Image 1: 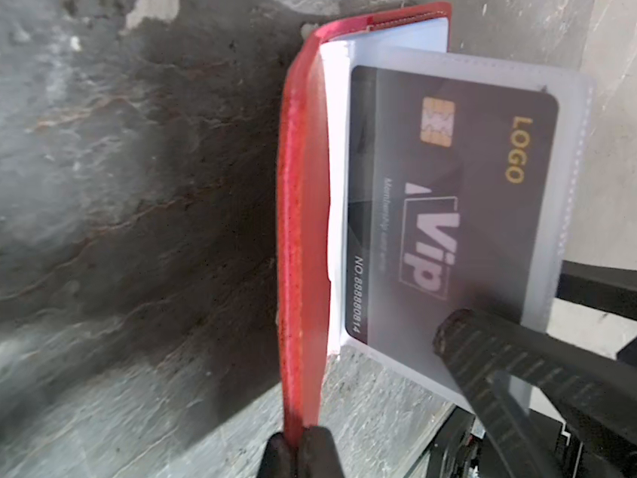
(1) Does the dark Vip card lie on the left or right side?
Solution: right
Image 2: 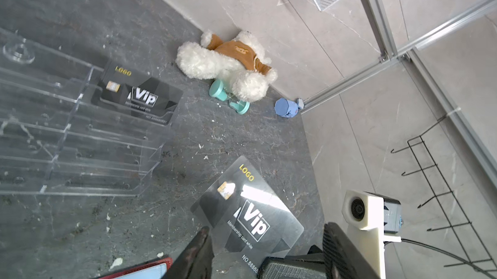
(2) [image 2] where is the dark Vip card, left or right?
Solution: left
